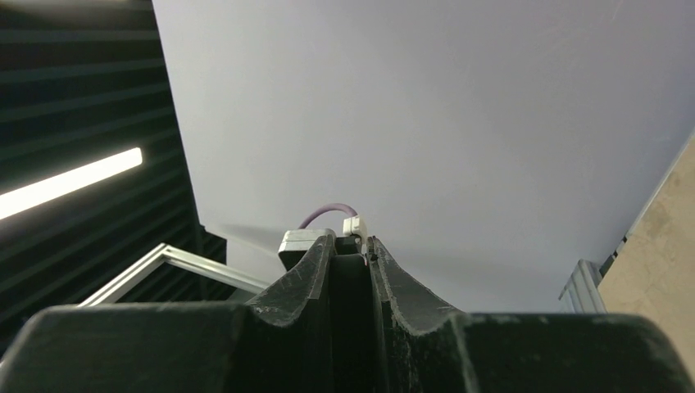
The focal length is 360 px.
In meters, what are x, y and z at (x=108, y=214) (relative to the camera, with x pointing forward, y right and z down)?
(2.166, -1.511, 0.083)

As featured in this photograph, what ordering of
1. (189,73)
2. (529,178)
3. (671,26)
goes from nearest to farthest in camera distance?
(671,26), (529,178), (189,73)

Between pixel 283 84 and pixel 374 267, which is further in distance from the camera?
pixel 283 84

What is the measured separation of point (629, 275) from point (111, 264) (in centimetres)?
265.0

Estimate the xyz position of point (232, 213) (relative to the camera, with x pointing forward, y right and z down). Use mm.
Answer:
(972, -333, 32)

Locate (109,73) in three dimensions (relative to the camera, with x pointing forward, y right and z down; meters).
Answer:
(1.996, -1.390, -0.729)

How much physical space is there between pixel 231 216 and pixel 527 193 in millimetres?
739

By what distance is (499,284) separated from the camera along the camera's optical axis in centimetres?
72.8

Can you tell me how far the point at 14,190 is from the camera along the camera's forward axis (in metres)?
1.544

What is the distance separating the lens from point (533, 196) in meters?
0.607

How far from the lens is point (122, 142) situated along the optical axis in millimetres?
2155

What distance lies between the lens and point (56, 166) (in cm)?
182.8

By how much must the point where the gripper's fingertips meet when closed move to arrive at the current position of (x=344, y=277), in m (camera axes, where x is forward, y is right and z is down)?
(-0.021, -0.001, 0.001)

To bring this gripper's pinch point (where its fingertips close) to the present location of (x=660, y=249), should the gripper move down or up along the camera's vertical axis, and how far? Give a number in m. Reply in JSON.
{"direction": "down", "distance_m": 0.034}

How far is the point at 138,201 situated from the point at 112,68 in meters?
0.839

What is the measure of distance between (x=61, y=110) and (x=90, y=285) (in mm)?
1050

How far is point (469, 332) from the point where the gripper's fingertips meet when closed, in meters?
0.111

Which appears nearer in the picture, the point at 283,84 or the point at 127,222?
the point at 283,84

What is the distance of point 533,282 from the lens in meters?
0.694

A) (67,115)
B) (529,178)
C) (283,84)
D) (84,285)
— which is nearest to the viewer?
(529,178)

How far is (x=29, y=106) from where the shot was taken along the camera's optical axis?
1.671 meters

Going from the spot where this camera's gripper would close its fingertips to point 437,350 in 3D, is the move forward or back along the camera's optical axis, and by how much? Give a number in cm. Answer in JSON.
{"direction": "back", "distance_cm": 10.1}

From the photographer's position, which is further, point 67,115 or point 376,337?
point 67,115

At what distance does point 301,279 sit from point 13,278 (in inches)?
93.35

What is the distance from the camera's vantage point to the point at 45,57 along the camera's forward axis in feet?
5.548

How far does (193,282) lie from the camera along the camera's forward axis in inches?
123.22

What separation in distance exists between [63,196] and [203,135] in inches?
62.14
